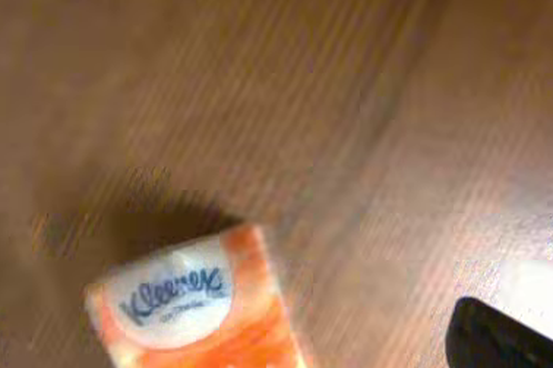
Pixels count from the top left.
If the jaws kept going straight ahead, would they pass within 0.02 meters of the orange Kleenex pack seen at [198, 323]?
No.
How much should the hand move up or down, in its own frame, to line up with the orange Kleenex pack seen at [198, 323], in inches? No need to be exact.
2 inches down.
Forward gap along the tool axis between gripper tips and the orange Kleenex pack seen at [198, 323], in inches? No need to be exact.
2 inches.
